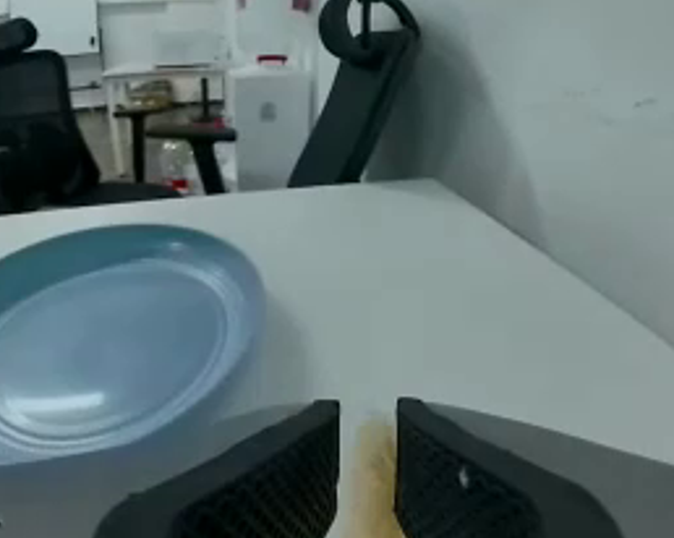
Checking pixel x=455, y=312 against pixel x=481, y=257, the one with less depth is pixel x=455, y=312.
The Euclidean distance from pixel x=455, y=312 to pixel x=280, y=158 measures 119.6 centimetres.
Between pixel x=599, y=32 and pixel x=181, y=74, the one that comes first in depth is pixel x=599, y=32.
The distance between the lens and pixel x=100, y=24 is 388.2 centimetres.
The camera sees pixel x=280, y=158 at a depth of 139.0 centimetres.
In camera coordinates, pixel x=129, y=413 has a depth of 22.1 centimetres.
